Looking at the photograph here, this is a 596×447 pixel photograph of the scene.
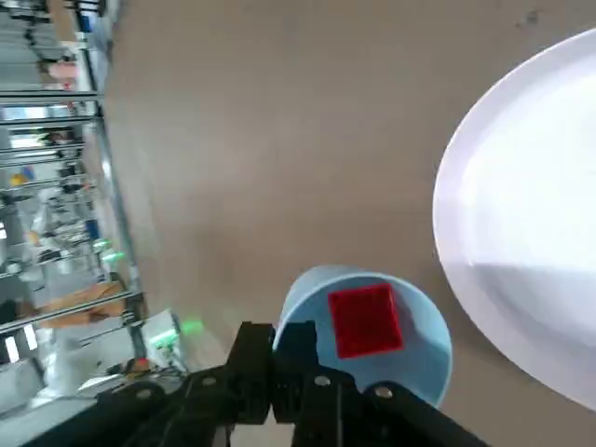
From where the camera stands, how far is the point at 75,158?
14.784 ft

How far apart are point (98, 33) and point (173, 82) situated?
942 millimetres

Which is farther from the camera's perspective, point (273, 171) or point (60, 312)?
point (60, 312)

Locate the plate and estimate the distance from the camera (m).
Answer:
[531,242], 0.204 m

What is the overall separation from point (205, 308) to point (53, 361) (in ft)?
1.882

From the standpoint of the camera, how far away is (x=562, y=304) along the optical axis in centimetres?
19.6

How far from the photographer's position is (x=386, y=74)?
0.274 metres

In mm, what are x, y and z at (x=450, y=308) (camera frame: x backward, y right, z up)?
(-270, 112, -61)

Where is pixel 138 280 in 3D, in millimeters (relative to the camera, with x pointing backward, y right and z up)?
(-2103, -953, -314)

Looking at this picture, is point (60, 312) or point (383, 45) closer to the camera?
point (383, 45)

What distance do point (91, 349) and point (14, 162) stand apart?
424.2cm

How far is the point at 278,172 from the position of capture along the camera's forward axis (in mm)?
443

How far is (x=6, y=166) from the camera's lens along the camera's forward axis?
4204 millimetres

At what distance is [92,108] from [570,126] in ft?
8.405

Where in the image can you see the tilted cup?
(414, 358)

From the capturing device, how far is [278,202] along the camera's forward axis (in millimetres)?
459

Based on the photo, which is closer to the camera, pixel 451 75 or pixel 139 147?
pixel 451 75

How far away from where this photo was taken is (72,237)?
361.7cm

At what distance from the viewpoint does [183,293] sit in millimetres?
1067

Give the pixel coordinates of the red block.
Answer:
(365, 319)
